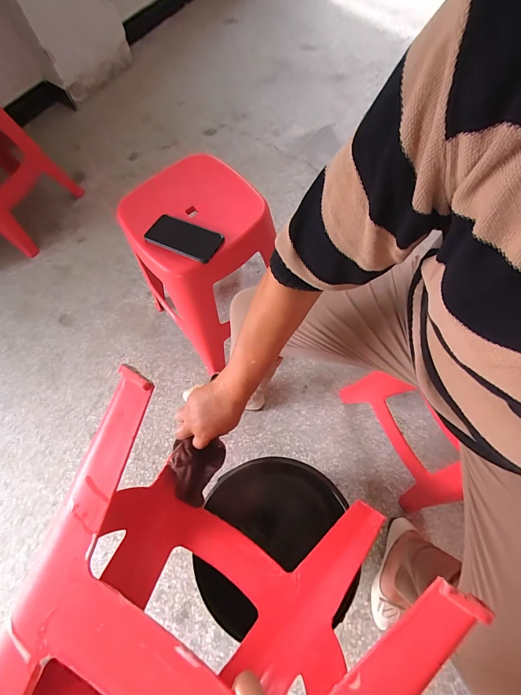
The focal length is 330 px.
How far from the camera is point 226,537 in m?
0.60

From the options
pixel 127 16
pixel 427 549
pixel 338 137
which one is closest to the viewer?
pixel 427 549

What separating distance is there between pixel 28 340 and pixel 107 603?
117.6 cm

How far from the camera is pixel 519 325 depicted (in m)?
0.21

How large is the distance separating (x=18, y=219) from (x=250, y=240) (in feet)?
3.80

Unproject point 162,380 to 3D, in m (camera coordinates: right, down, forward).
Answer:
(-0.319, 0.108, 1.087)

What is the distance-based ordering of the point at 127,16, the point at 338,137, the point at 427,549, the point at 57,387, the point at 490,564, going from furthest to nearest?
the point at 127,16 > the point at 338,137 > the point at 57,387 > the point at 427,549 > the point at 490,564

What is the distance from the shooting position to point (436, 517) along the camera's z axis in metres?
0.88

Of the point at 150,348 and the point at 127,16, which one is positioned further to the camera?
the point at 127,16

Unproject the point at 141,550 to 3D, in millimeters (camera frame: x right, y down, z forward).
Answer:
(-197, 334, 549)

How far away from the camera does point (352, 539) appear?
21.85 inches

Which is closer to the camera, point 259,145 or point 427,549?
point 427,549

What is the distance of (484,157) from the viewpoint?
0.18m

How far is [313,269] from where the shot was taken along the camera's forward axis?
0.35m

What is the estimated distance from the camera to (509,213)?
0.622 feet

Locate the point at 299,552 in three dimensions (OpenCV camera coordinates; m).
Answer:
(0.097, 0.513, 0.831)

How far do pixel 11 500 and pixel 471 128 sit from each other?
1.30 m

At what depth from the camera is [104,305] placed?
4.069 ft

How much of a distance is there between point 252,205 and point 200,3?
214.1 cm

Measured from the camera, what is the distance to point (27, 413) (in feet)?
3.55

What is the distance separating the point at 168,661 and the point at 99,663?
58 millimetres

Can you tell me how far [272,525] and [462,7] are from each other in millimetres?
912

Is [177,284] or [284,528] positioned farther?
[284,528]
